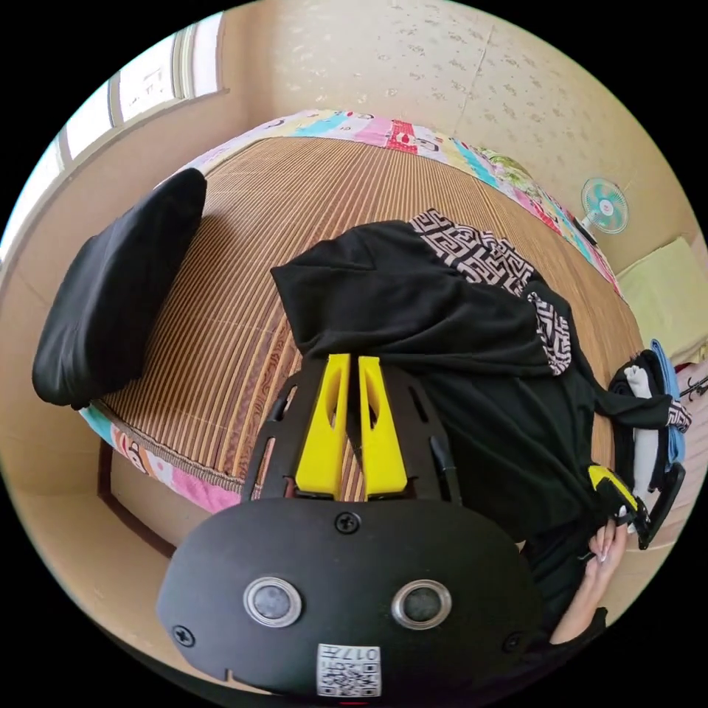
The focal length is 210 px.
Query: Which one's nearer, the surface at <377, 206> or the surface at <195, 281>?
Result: surface at <195, 281>
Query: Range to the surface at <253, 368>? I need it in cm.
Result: 16.9
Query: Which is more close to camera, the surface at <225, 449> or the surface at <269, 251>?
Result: surface at <225, 449>
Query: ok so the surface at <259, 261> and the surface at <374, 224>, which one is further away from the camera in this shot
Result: surface at <374, 224>
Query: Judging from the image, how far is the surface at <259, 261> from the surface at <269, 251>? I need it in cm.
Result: 1.9
